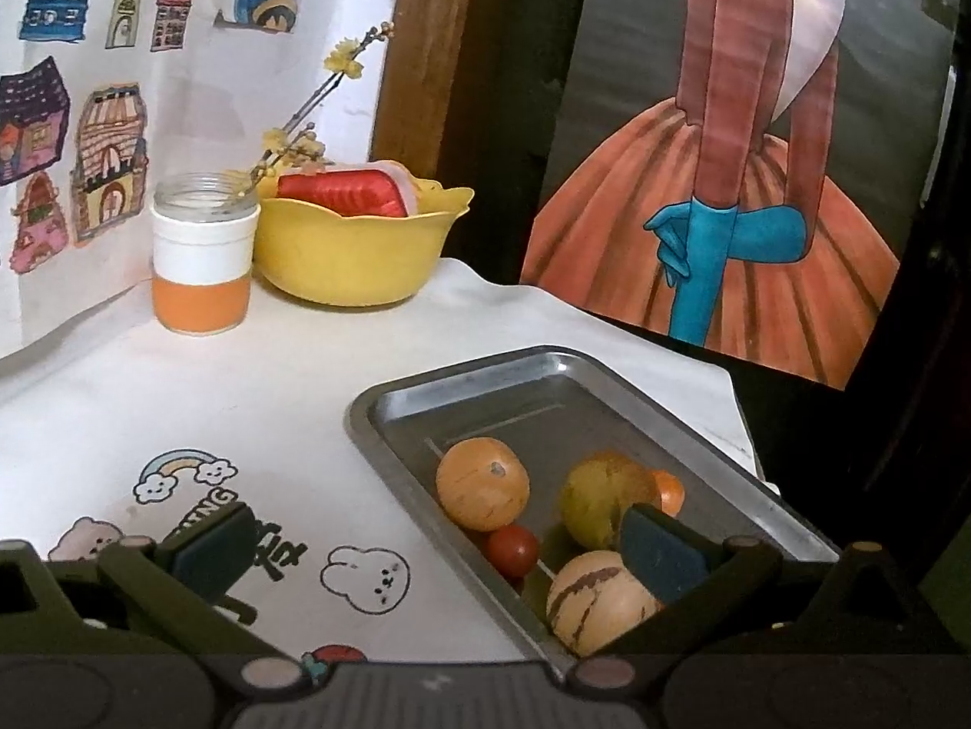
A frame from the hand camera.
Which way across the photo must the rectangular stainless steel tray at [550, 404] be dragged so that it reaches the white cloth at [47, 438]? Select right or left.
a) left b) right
a
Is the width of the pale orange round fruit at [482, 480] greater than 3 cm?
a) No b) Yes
b
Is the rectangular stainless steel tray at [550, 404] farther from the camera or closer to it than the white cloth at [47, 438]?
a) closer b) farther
b
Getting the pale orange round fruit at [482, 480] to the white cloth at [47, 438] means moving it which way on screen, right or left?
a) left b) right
a
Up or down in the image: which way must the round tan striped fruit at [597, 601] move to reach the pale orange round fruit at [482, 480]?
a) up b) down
a
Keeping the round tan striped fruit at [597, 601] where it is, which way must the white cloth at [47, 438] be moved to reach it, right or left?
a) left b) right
b
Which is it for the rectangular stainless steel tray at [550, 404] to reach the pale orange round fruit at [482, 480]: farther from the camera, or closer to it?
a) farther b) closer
b
